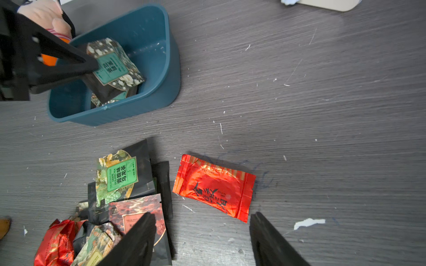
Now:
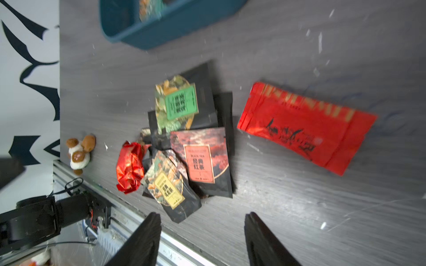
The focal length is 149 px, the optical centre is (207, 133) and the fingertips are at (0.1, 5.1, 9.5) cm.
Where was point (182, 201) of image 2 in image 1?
out of view
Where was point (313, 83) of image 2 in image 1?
[221, 154]
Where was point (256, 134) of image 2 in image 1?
[187, 196]
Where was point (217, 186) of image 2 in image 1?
[156, 254]
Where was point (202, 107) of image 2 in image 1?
[142, 176]
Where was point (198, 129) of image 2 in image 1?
[136, 198]
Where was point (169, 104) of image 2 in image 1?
[111, 176]
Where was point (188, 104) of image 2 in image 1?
[129, 175]
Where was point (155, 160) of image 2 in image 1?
[90, 237]
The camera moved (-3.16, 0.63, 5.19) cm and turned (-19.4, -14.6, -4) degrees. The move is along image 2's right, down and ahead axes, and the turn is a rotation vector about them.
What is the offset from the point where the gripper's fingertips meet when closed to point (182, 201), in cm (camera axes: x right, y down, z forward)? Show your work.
Same point in image 1: out of view, so can't triangulate
Estimated depth ≈ 21.5 cm
Right of the camera ≈ -3.6 cm
Down from the camera ≈ 9.2 cm
From the fingertips = (right, down, depth) - fingertips = (-3.6, 9.2, 21.5) - (0.1, 5.1, 9.5) = (-3.7, 4.1, 12.0) cm
Would the fingertips close on that exact spot? no
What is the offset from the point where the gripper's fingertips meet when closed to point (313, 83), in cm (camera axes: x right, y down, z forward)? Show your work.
Same point in image 1: (221, 154)
Lens distortion: small
With the camera's turn undone = (221, 154) rotated by (19.4, 14.6, 4) degrees = (262, 105)
Disparity in x = 262 - 313 = -51 px
Pixels from centre = 262 - 207 = 55 px
Depth = (focal length · move right - pixels from centre · move ahead) / disparity = (149 · (-3.16) - 55 · 5.19) / (-51) = (-470.84 - 285.45) / (-51) = -756.29 / (-51) = 14.8 cm
Right of the camera ≈ 10.6 cm
Down from the camera ≈ -4.6 cm
From the fingertips = (right, down, depth) - fingertips = (10.6, -4.6, 14.8) - (0.1, 5.1, 9.5) = (10.5, -9.7, 5.3) cm
Would the fingertips close on that exact spot? no
